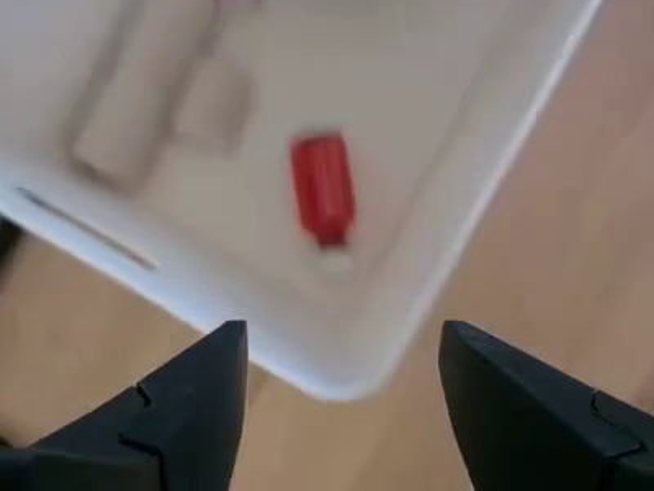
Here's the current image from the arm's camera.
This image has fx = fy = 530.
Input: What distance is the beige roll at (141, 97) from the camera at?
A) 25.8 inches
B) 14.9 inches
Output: B)
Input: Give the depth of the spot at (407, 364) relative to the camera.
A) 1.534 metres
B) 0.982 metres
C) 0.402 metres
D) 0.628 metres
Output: C)
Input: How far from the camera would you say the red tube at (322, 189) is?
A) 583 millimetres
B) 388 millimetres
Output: B)
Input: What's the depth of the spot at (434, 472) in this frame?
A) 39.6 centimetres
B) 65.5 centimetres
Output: A)
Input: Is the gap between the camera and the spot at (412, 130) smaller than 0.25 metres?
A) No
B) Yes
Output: A)
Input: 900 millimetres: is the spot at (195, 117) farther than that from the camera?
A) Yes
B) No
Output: B)
